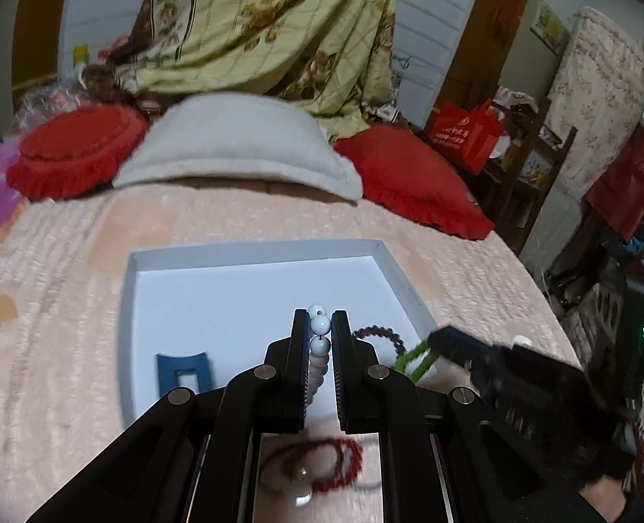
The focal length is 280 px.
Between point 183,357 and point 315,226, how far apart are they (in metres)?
0.282

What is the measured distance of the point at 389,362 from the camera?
292mm

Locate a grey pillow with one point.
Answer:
(241,144)

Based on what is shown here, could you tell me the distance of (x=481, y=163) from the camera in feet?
3.311

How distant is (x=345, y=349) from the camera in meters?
0.091

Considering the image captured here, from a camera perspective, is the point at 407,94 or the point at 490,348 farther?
the point at 407,94

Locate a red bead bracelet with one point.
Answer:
(335, 464)

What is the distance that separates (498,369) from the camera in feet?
0.432

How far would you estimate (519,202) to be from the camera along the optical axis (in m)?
1.148

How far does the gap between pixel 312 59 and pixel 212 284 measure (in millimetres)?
859

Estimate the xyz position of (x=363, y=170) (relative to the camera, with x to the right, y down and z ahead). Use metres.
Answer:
(0.088, -0.192, 0.561)

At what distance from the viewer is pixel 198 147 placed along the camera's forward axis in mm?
387

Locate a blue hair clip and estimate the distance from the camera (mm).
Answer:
(184,375), 220 mm

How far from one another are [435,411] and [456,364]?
117mm

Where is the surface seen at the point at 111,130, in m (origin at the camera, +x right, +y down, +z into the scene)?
(-0.379, -0.232, 0.349)

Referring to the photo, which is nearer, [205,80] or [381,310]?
[381,310]

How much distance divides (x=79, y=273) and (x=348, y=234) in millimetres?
391

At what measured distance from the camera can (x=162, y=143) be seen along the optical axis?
375 mm

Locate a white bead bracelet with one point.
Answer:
[320, 324]

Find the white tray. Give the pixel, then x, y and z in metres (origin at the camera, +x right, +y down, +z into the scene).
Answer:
(249, 252), at (-0.088, -0.011, 0.330)

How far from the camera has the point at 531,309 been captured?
0.444 meters

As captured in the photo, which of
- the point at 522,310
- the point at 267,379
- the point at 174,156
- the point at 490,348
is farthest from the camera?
the point at 522,310
